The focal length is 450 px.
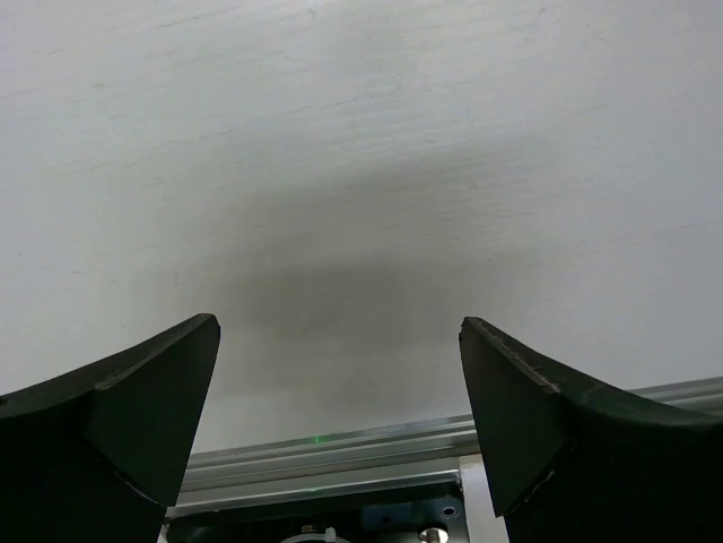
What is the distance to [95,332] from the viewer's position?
0.758 ft

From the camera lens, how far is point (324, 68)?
17.2 centimetres

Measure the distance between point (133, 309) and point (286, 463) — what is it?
128mm

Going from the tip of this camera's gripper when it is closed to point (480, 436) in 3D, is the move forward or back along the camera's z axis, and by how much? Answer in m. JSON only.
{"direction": "back", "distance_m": 0.022}

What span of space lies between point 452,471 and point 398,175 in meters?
0.179

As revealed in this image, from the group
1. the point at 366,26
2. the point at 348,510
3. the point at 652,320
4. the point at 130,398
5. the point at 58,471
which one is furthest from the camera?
the point at 348,510

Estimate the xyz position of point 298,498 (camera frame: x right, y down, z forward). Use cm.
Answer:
(-3.4, 14.0, 27.8)

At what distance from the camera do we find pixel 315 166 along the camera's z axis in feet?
0.620

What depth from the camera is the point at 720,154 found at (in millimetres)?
183

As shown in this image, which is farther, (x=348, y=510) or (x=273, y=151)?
(x=348, y=510)

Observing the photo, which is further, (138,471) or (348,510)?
(348,510)

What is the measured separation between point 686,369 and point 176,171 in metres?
0.274

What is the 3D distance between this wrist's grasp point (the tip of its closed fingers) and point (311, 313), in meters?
0.075

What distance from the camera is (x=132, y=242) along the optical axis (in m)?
0.207

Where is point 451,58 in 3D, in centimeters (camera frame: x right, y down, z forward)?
(3.8, -8.4, 16.9)

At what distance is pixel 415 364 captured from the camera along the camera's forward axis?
236 millimetres

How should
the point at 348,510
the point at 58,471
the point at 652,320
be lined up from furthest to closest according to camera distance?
the point at 348,510, the point at 652,320, the point at 58,471

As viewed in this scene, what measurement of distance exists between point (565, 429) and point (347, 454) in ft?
0.686

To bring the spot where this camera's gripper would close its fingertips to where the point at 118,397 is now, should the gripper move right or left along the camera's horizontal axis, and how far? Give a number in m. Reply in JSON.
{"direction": "left", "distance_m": 0.042}

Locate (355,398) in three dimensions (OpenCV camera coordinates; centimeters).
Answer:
(0.1, 6.8, 24.6)

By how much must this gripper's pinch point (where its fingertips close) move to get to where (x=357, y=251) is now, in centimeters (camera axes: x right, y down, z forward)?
(0.7, -2.8, 5.7)

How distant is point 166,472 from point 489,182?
0.525 ft

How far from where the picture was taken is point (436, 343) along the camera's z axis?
0.229 m

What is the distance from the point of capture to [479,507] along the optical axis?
269mm

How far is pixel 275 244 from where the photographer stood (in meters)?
0.206

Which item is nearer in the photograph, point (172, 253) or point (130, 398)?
point (130, 398)

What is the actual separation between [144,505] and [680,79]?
22.8 centimetres
